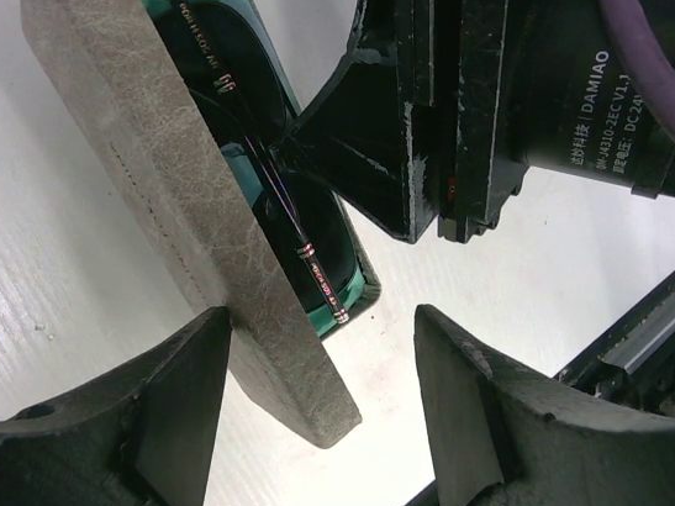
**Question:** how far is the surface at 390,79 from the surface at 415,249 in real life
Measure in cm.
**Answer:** 13.2 centimetres

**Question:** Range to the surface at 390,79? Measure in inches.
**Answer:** 5.6 inches

